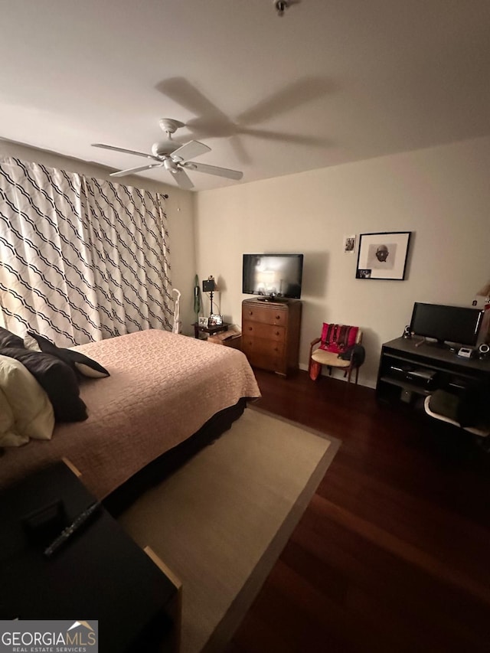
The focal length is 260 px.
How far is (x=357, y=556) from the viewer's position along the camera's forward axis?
1.40m

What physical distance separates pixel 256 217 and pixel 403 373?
2641mm

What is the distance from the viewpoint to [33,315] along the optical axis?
8.91 feet

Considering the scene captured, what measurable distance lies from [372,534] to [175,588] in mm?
1269

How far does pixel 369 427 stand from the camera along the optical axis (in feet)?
8.00

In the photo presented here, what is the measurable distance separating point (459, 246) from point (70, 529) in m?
3.37

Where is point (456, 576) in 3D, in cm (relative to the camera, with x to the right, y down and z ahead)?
(106, 125, 131)

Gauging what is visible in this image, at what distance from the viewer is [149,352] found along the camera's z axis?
2.38 m

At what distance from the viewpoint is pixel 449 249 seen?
251 cm

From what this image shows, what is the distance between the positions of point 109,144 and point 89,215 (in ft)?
2.71

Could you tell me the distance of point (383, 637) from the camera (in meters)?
1.10

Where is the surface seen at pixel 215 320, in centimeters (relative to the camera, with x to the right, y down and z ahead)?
(-47, -10, 416)

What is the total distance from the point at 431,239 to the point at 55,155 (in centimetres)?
399

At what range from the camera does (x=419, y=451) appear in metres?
2.13

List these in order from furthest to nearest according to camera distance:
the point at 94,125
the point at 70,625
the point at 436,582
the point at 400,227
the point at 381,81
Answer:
the point at 400,227, the point at 94,125, the point at 381,81, the point at 436,582, the point at 70,625

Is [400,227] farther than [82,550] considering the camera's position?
Yes

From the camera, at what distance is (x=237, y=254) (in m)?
3.95

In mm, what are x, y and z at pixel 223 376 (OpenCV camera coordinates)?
(-178, 406, 2133)

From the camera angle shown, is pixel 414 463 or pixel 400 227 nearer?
pixel 414 463

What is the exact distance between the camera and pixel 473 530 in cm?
153

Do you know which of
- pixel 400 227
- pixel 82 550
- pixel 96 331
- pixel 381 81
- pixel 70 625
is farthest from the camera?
pixel 96 331

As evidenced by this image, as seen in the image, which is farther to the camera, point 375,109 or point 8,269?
point 8,269

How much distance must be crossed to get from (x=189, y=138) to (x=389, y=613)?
11.0 feet
